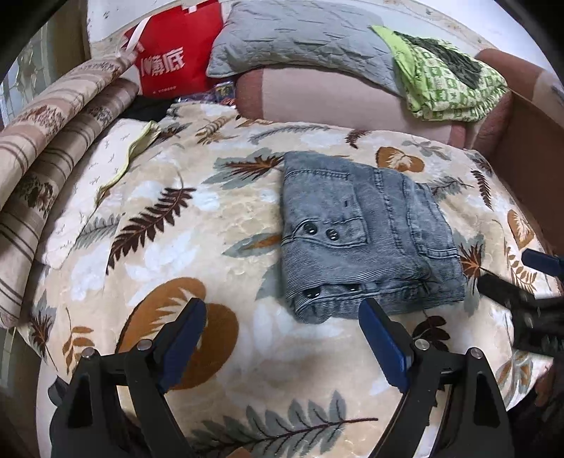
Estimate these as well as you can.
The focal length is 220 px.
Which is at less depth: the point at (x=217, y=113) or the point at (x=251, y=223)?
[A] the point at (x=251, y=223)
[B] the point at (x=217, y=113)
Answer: A
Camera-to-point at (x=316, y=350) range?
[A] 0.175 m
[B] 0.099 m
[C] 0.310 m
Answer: A
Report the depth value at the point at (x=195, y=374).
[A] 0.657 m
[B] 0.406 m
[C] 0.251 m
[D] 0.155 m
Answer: D
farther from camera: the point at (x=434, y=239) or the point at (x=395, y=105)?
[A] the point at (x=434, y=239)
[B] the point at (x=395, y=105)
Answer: B
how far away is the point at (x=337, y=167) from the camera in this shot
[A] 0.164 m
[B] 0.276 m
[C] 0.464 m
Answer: B
